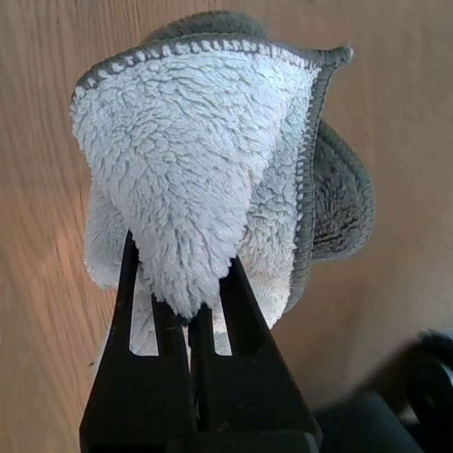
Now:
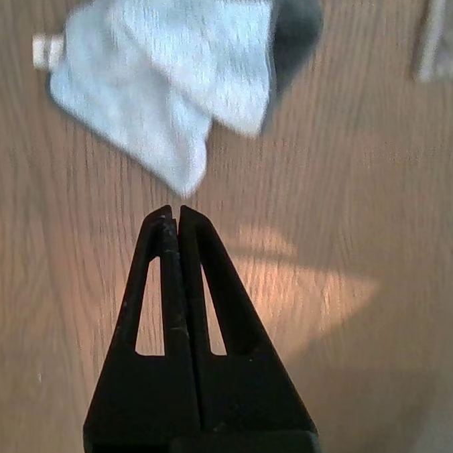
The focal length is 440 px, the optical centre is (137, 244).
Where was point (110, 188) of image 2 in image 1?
[35, 141]
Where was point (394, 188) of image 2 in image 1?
hidden
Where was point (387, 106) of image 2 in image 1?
[289, 29]
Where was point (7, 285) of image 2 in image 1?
out of view
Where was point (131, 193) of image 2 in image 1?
[56, 145]
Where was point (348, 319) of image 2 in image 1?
hidden
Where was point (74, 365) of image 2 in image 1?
[31, 320]
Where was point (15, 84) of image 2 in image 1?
out of view
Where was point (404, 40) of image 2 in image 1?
out of view
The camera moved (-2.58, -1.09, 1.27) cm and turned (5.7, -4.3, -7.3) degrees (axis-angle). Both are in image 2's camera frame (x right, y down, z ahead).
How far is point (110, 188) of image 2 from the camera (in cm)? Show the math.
Match in image 1: (35, 141)
Lens distortion: small
Corrected for the turn = (35, 141) rotated by (-5.7, 4.3, 7.3) degrees = (81, 178)
Shift in x = 81 − 110 = -29 px
Pixels from centre = 81 − 137 = -56 px
Depth = (focal length × move right − pixels from centre × move ahead) ÷ shift = (440 × (-2.58) − (-56) × 1.27) ÷ (-29) = (-1135.2 − (-71.12)) ÷ (-29) = -1064.08 ÷ (-29) = 36.7 cm
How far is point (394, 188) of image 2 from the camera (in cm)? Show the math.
Match in image 1: hidden, so can't triangulate
Depth by eye ≈ 34.4 cm
